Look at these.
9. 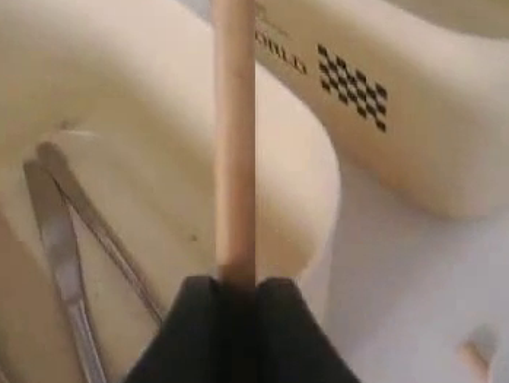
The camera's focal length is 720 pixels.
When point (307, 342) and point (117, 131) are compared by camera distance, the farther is point (117, 131).
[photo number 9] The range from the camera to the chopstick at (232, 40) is 96 millimetres.
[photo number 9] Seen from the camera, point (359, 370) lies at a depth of 364 millimetres.
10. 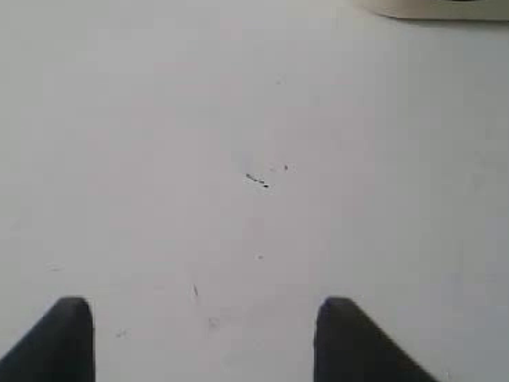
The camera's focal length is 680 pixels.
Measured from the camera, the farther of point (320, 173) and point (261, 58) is point (261, 58).
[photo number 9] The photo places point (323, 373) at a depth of 88 millimetres.
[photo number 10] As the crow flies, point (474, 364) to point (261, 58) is 212 millimetres.
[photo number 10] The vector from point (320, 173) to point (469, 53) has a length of 134 millimetres.
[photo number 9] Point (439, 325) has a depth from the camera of 376 millimetres.
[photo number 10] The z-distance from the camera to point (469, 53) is 403 millimetres.
